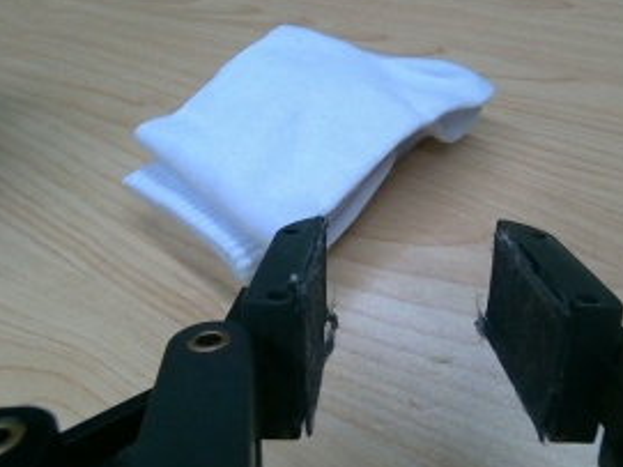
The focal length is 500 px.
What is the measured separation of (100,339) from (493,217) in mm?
143

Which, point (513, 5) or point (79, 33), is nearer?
point (513, 5)

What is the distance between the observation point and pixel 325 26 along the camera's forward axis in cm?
27.8

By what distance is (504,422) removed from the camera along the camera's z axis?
13.2 cm

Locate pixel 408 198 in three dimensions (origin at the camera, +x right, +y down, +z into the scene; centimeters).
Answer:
(3.7, -1.3, 18.9)

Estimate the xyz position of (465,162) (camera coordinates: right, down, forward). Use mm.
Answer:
(62, -29, 195)

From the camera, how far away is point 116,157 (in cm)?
23.8

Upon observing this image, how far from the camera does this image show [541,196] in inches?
6.97

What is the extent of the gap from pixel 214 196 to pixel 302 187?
31 millimetres

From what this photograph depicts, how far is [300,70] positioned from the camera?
0.610 feet

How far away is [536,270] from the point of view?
2.85 inches

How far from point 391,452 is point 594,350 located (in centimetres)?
8.7

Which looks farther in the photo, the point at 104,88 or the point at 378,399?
the point at 104,88

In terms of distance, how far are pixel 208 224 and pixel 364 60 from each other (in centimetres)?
8.3

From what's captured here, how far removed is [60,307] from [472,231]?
150 mm

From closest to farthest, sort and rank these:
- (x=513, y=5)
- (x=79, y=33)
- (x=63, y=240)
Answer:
(x=63, y=240) < (x=513, y=5) < (x=79, y=33)

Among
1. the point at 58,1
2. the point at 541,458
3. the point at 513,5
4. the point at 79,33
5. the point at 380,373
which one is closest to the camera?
the point at 541,458

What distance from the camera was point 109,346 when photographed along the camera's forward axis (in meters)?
0.174

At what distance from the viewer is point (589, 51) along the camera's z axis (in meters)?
0.225

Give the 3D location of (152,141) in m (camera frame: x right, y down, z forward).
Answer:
(-0.056, -0.033, 0.189)

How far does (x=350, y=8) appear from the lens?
28.5 centimetres

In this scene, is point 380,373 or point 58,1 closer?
point 380,373

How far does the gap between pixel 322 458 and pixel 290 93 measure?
0.394 ft
